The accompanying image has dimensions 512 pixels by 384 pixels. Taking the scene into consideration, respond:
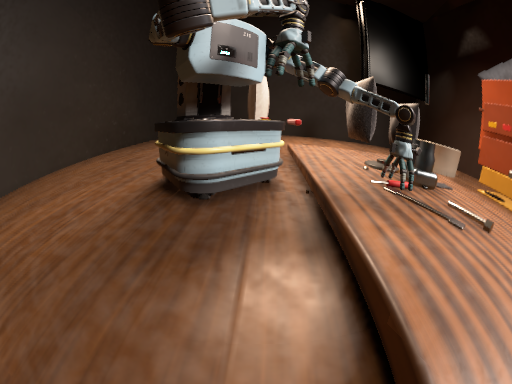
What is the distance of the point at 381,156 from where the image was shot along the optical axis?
1.248 metres

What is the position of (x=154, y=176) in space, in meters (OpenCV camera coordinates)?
(-0.472, -0.072, 0.817)

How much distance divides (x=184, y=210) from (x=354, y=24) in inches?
161.54

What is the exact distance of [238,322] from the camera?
0.721 feet

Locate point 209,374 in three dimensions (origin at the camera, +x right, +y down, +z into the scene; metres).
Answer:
(-0.052, 0.204, 0.144)

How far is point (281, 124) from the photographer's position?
63.6 cm

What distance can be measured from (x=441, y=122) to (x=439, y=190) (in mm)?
3051

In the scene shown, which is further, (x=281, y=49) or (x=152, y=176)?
(x=152, y=176)

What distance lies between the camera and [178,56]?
1.697 feet

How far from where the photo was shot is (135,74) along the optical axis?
176.6 cm

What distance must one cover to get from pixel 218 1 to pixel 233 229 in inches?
18.77

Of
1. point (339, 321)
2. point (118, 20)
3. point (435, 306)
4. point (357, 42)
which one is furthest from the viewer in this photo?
point (357, 42)

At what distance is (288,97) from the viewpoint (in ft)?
9.656

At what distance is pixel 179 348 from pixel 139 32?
9.641 feet

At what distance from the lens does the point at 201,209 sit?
1.748ft

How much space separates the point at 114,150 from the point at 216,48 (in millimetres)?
1873

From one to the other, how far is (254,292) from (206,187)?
13.74 inches

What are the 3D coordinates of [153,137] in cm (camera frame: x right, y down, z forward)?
(-149.0, -79.2, 247.8)

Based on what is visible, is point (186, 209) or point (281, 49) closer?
point (281, 49)

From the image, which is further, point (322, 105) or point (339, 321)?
point (322, 105)

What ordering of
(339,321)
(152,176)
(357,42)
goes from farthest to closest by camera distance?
(357,42) > (152,176) > (339,321)

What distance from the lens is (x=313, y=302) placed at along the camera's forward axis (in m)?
0.252

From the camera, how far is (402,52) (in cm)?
205.6
